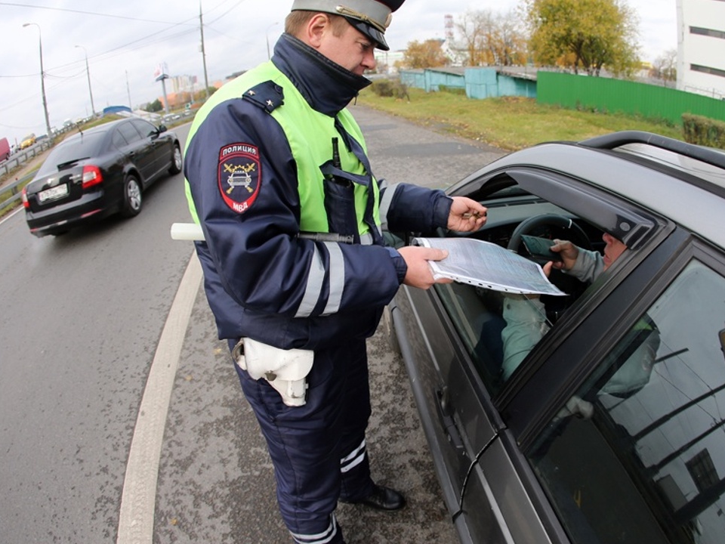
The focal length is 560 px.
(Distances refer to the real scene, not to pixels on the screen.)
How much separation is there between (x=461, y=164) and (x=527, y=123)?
7.26m

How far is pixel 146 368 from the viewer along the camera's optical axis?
405cm

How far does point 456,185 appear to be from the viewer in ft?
8.85

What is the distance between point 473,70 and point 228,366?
1201 inches

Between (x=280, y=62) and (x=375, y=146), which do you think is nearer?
(x=280, y=62)

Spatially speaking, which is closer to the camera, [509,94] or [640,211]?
[640,211]

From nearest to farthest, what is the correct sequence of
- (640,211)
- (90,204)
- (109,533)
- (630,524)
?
(630,524), (640,211), (109,533), (90,204)

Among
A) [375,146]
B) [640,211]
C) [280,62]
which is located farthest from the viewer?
[375,146]

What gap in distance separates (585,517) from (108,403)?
3291 mm

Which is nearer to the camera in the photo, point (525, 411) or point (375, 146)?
point (525, 411)

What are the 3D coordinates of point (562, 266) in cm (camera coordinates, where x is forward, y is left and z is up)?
(220, -81, 2)

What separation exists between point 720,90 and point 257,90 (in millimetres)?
38571

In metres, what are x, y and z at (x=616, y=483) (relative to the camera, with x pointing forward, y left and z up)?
(1.15, -0.55, -0.45)

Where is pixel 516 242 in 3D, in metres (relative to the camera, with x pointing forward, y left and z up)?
(2.34, -0.66, 0.13)

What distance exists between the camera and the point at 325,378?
1.78 m

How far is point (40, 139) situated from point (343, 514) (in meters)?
56.3

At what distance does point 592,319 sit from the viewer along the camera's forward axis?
1.28m

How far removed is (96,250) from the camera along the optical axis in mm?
7190

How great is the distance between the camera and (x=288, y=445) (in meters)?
1.86

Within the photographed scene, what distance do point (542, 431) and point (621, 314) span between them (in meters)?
0.35

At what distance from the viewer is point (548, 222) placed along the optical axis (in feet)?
8.06

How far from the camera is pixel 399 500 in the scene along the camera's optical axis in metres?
2.45

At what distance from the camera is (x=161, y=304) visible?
201 inches
